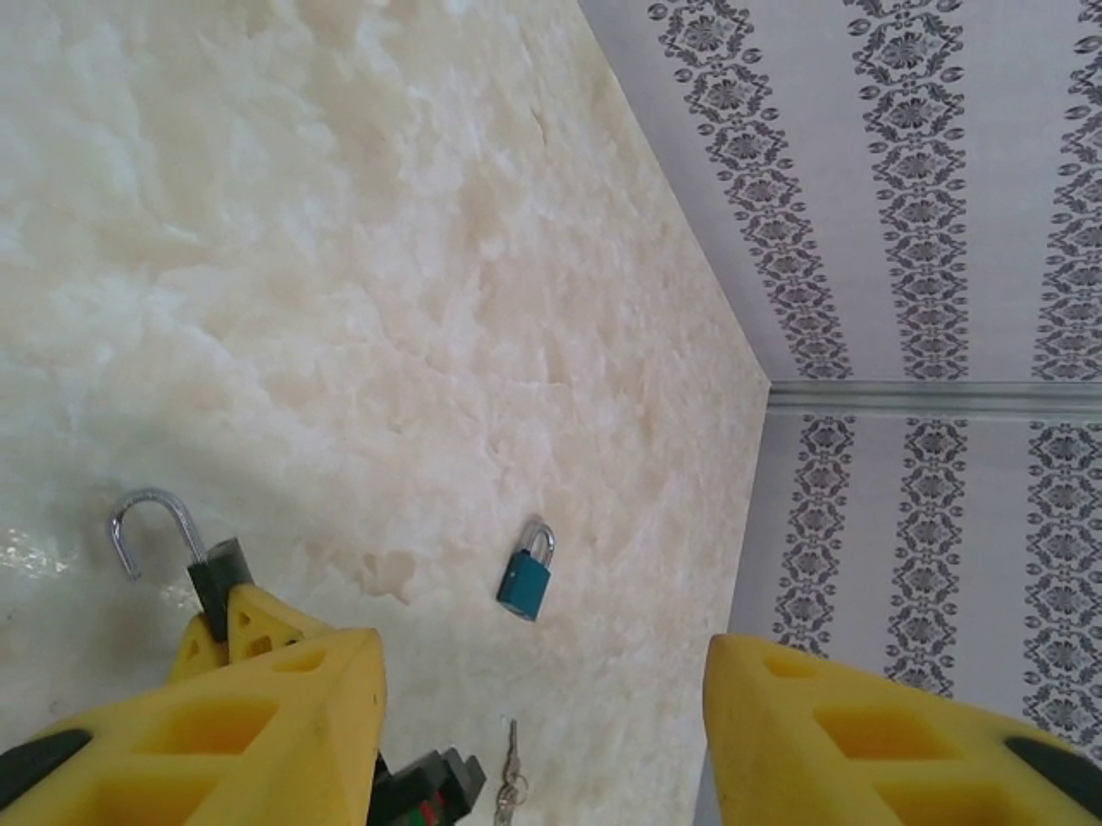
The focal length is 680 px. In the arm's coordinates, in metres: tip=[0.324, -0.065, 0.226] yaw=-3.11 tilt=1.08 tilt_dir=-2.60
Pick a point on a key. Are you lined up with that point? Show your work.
Key: pixel (510, 783)
Spot straight below the gripper: left of the image
Gap right in the image ~ 0.294 m
Gap up in the image ~ -0.215 m
Image right, in the arm's axes = (cos(yaw), sin(yaw)) = (cos(-3.11), sin(-3.11)) = (-1.000, -0.032)
Image up, in the arm's axes = (-sin(yaw), cos(yaw)) = (0.032, -1.000)
Move = gap right * image right + gap up * image up = 0.294 * (-1.000, -0.032) + (-0.215) * (0.032, -1.000) = (-0.301, 0.206) m
New position = tip + move = (0.324, -0.065) + (-0.301, 0.206) = (0.023, 0.141) m
Distance to move = sqrt((-0.301)**2 + 0.206**2) = 0.365 m
Lined up (within 0.02 m)? 0.365 >= 0.02, so no
